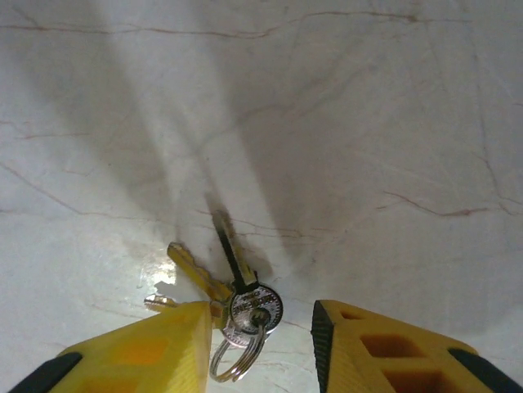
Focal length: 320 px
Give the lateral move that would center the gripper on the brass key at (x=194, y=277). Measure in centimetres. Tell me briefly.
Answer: Close to 2.1 centimetres left.
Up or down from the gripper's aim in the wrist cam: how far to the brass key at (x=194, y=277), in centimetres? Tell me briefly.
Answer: Estimate: 0.7 centimetres up.
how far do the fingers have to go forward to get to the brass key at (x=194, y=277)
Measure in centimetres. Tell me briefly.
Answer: Roughly 1.0 centimetres.
